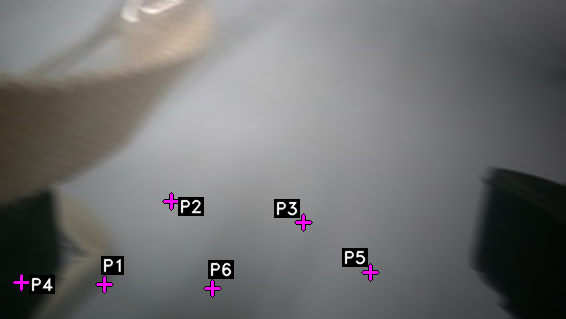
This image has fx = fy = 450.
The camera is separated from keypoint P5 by 19.0 centimetres.
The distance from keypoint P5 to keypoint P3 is 3.4 centimetres.
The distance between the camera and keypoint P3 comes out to 20.0 centimetres.
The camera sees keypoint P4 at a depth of 7.0 centimetres.
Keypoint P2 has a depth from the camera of 18.7 centimetres.
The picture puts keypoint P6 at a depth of 16.4 centimetres.
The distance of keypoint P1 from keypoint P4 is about 8.9 centimetres.
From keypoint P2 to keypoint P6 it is 4.3 centimetres.
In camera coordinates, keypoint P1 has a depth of 15.3 centimetres.
